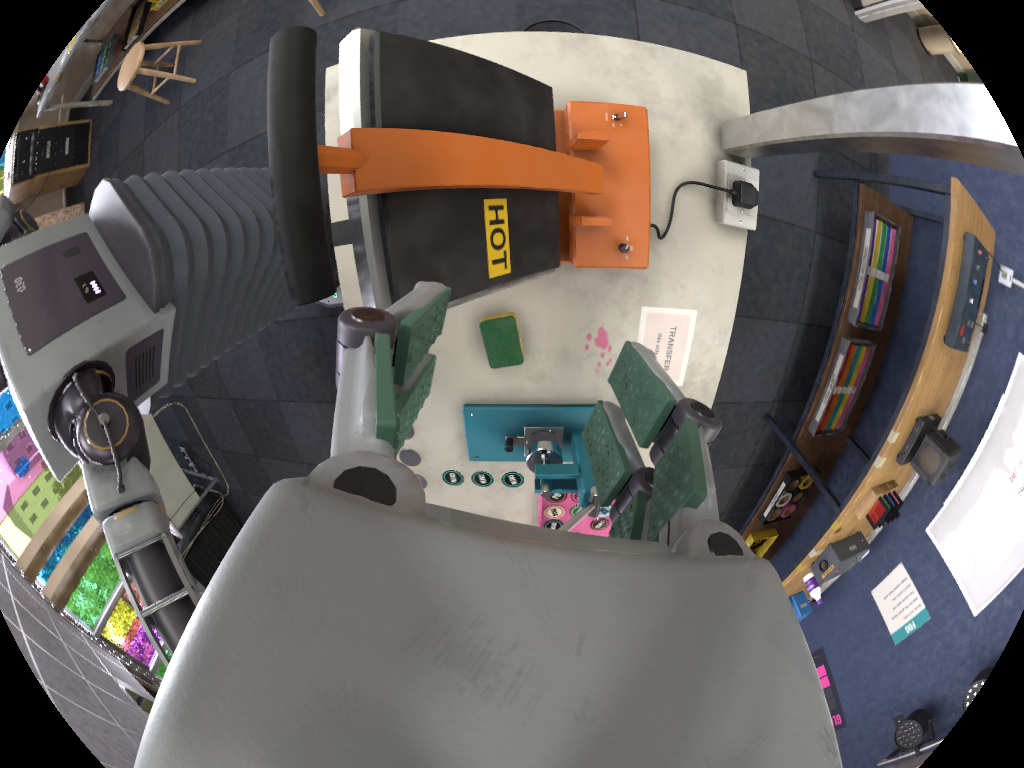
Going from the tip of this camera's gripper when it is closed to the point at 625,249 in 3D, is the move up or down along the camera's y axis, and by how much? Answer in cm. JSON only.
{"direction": "up", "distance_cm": 19.4}

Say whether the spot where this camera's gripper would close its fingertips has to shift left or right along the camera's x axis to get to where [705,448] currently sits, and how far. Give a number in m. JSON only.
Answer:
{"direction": "right", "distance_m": 0.044}

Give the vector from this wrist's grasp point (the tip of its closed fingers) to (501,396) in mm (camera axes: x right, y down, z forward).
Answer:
(-26, 26, 563)

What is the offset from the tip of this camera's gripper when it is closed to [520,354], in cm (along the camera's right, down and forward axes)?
(1.1, -5.3, 48.0)

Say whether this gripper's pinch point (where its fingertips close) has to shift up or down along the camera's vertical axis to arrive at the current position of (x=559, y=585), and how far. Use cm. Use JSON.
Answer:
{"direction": "down", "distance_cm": 2.2}

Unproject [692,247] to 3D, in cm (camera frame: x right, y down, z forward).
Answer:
(33.0, -24.9, 52.1)

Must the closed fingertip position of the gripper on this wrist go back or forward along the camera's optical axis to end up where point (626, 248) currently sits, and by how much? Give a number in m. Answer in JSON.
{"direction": "forward", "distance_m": 0.312}

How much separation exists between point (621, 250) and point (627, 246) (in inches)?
0.43

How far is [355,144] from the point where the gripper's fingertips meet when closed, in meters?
0.160

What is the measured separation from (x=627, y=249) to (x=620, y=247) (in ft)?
0.037

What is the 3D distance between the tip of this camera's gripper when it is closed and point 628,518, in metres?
0.063

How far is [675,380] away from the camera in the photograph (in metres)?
0.655

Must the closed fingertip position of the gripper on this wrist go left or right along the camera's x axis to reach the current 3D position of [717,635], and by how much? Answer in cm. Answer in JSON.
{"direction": "right", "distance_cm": 2.1}

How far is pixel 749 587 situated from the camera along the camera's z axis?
3.5cm

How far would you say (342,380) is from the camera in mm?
64

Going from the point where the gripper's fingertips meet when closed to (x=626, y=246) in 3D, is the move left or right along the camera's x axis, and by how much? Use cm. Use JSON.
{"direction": "right", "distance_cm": 16.1}

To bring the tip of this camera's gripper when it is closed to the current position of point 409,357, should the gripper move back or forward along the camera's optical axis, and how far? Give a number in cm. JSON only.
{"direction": "back", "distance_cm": 3.7}

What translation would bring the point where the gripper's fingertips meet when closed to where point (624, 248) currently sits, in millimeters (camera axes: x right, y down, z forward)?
(158, -195, 312)

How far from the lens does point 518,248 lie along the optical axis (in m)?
0.304
